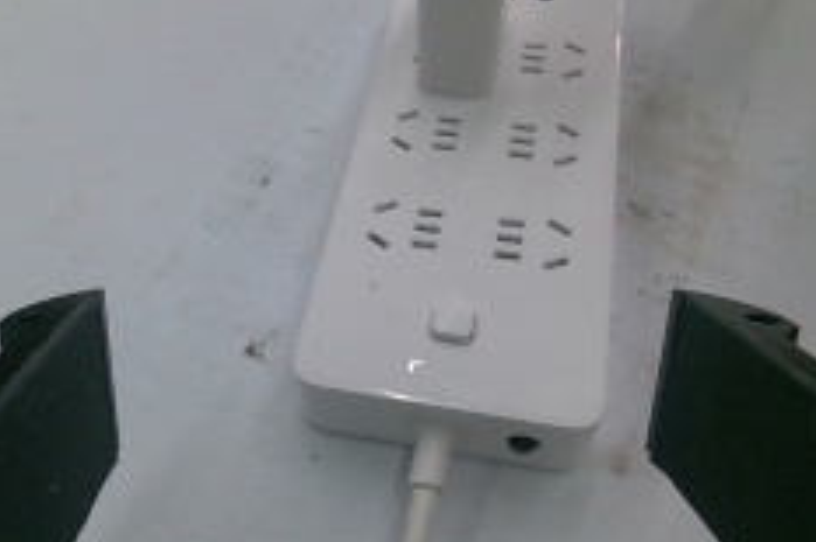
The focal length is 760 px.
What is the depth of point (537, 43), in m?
0.279
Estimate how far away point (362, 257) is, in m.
0.234
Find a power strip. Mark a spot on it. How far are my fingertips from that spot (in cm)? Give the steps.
Where the fingertips would meet: at (380, 379), depth ≈ 11.4 cm
Power strip: at (457, 316), depth ≈ 21.7 cm
Ahead = object depth - fingertip depth = 21.7 - 11.4 = 10.3 cm
Right of the fingertips ≈ 3.1 cm
Down from the fingertips ≈ -1.1 cm
Distance = √(ahead² + right² + down²) = √(10.3² + 3.1² + (-1.1)²) = 10.8 cm
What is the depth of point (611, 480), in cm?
21.9
